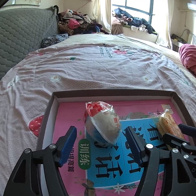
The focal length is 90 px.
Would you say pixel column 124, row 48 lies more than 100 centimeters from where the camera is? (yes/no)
no
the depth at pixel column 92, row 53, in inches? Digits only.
15.5
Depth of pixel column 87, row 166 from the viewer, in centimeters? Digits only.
11.2
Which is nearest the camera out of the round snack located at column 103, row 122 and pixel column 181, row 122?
round snack located at column 103, row 122
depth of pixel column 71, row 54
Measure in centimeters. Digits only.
38.5
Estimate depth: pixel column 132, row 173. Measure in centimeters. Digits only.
10.0
